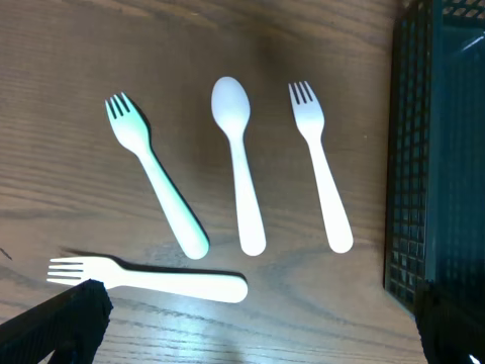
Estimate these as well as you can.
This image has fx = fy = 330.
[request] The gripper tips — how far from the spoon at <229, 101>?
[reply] Distance is 22.1 centimeters.
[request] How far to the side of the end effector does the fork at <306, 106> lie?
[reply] Best guess: 4.4 centimeters to the right.
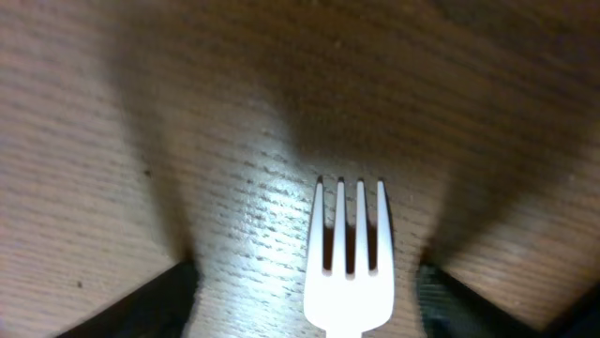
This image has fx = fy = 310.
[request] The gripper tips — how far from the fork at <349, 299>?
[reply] Distance is 1.8 centimeters.
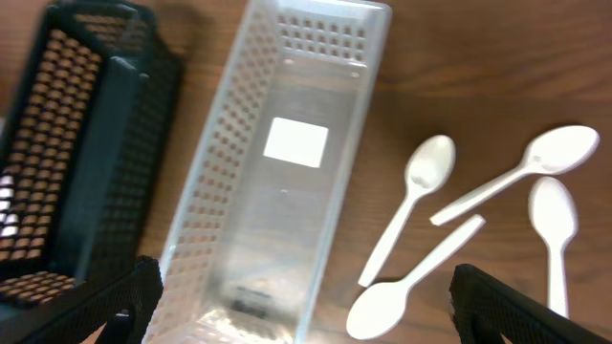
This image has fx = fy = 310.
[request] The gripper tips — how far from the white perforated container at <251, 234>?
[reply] Distance is 24.3 centimeters.
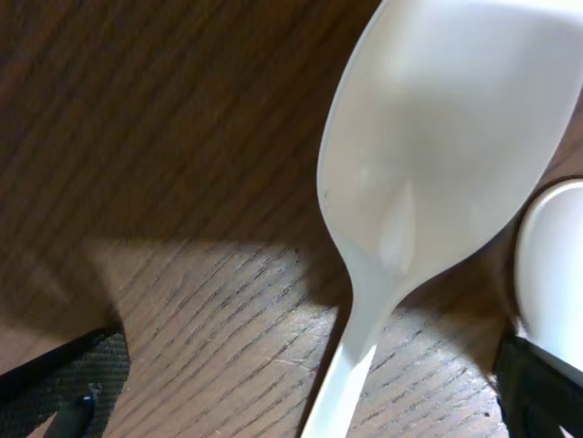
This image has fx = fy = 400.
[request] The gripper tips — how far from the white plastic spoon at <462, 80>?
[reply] Distance is 7.0 centimeters.
